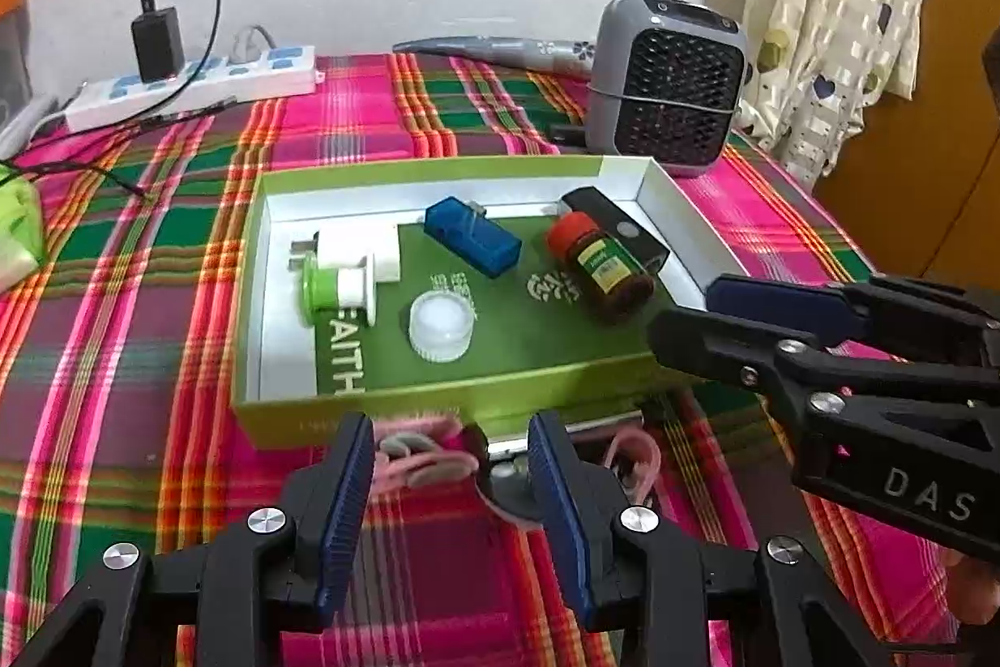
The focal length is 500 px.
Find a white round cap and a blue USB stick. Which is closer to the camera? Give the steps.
White round cap: pixel (441, 324), depth: about 20.6 cm
Blue USB stick: pixel (455, 225), depth: about 25.7 cm
Depths: 20.6 < 25.7
Closer: white round cap
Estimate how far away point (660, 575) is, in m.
0.062
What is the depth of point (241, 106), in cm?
39.2
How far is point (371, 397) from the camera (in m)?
0.162
